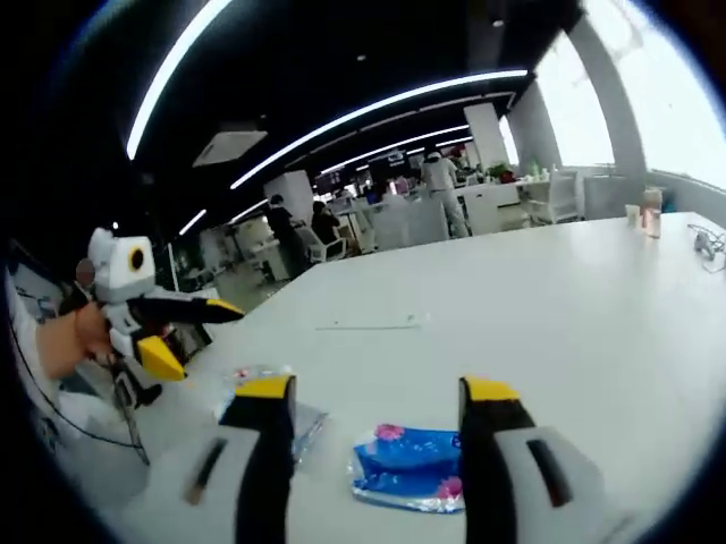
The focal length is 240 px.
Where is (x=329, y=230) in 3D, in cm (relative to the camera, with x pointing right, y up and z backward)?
(-58.5, 58.8, -304.9)

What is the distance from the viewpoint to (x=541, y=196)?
2244mm

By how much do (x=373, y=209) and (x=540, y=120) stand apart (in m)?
3.686

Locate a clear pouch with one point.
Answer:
(304,431)

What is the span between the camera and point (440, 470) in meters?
0.181

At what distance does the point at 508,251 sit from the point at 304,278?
3.000ft

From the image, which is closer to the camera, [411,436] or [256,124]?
[411,436]

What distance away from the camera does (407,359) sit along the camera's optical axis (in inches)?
15.74

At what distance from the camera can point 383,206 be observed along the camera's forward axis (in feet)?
8.251

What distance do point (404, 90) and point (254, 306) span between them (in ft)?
13.797

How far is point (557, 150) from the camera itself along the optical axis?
2691 millimetres

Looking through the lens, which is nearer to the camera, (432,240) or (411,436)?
(411,436)

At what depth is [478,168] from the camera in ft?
15.530

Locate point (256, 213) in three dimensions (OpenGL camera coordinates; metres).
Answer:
(-3.048, 1.608, -5.508)

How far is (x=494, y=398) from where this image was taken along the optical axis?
0.259ft

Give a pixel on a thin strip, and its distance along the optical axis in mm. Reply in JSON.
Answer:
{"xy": [369, 326], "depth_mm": 547}

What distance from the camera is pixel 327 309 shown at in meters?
0.710

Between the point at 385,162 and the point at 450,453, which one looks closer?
the point at 450,453

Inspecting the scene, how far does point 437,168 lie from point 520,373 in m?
2.540
